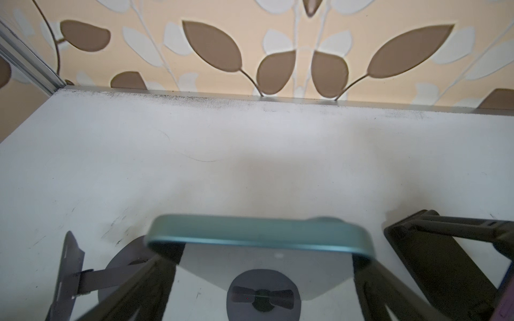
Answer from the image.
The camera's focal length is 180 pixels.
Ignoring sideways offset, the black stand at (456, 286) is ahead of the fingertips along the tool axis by 5 cm.
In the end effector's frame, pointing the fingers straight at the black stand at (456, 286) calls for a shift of 21 cm to the right and 12 cm down.
